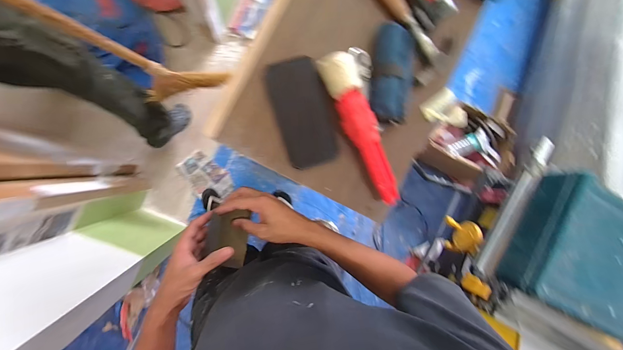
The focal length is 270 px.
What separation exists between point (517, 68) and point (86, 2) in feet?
7.85

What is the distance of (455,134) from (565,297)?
95.7cm

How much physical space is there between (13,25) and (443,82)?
0.97 metres

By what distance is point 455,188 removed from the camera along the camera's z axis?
133.1 centimetres

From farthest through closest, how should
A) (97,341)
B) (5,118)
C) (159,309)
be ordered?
1. (97,341)
2. (5,118)
3. (159,309)

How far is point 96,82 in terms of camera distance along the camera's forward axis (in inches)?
35.32

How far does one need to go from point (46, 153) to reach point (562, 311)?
5.138ft

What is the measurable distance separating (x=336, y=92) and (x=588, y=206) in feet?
2.27

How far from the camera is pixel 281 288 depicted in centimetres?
44.8

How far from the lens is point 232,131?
0.40 m

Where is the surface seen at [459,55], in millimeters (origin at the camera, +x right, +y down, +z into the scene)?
(251, -203, 451)

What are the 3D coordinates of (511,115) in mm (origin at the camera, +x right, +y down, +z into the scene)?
(1283, -379, 1710)

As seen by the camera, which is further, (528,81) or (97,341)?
(528,81)

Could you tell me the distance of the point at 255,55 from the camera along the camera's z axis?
0.41 meters

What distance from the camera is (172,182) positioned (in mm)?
1374

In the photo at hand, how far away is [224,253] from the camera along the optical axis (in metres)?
0.42

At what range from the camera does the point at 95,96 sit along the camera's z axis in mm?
916

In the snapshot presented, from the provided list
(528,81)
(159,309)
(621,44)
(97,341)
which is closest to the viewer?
(159,309)

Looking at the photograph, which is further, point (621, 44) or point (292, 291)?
point (621, 44)

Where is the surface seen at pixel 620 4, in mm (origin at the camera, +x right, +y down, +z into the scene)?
(1457, -806, 1255)

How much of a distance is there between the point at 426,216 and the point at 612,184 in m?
0.80

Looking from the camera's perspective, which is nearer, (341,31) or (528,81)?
(341,31)

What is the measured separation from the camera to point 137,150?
1.32m
